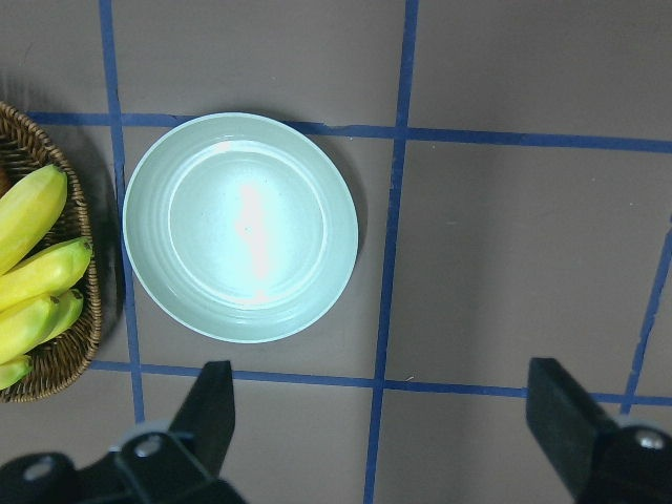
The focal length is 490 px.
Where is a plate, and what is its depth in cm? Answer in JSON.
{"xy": [242, 217], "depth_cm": 42.2}
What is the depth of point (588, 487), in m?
0.083
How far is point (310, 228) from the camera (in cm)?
42.0
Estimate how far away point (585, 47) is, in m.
0.377
